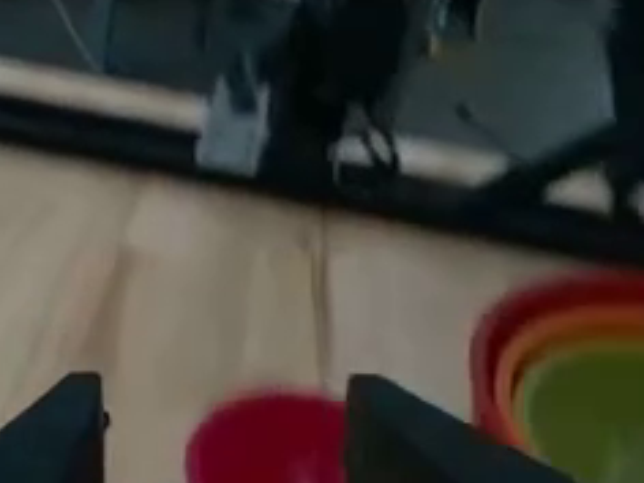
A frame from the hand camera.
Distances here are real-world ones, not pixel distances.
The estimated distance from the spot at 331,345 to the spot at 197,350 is 9 cm.
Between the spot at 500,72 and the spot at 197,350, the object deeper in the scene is the spot at 500,72.
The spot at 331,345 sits 56 cm from the camera.
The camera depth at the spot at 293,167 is 72 cm.
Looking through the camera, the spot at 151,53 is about 329 cm away.
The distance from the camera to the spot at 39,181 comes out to 66 cm.
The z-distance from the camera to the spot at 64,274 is 56 cm.
